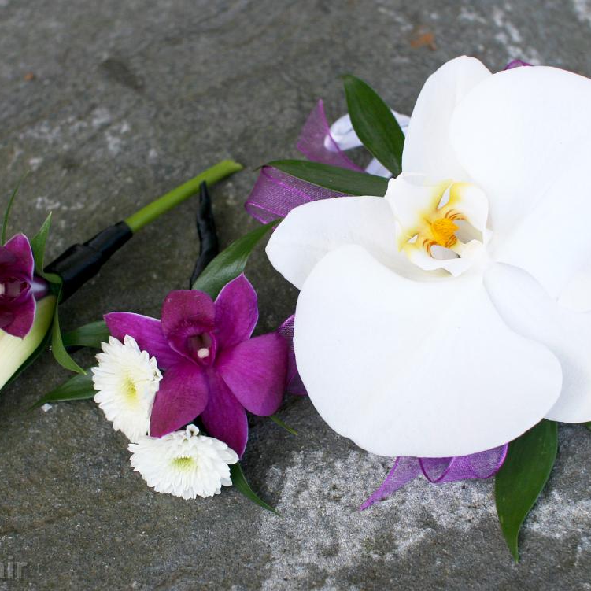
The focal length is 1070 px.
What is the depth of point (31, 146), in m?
0.368
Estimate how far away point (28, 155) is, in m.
0.367
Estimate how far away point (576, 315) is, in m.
0.260
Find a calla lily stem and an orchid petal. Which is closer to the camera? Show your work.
Calla lily stem: pixel (181, 193), depth ≈ 34.5 cm
Orchid petal: pixel (415, 360), depth ≈ 25.2 cm
Comparison: 25.2 < 34.5
Closer to the camera: orchid petal
